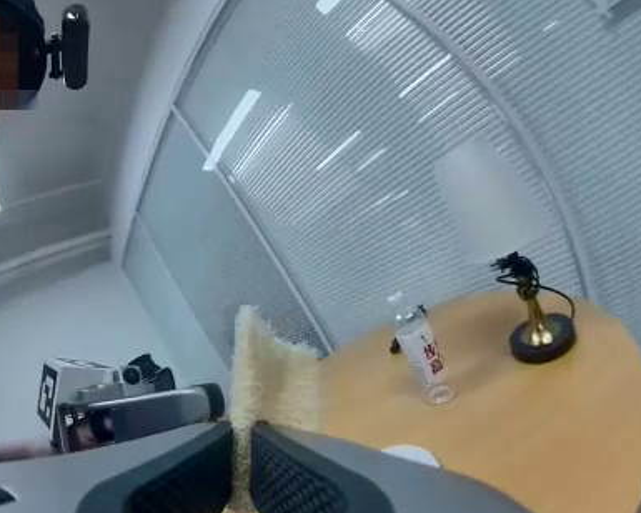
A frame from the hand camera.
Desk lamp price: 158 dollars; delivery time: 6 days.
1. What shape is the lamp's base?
Round, like a disc
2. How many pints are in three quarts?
There are six pints in three quarts.
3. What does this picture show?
A gripper holds a pale, fuzzy piece of material near a wooden-topped table with a lamp and a bottle on it, in front of a ribbed glass partition.
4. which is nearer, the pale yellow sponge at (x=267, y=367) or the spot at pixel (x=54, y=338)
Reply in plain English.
The pale yellow sponge at (x=267, y=367) is in front.
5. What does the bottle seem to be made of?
Clear plastic
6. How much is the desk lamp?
The desk lamp is 158 dollars.
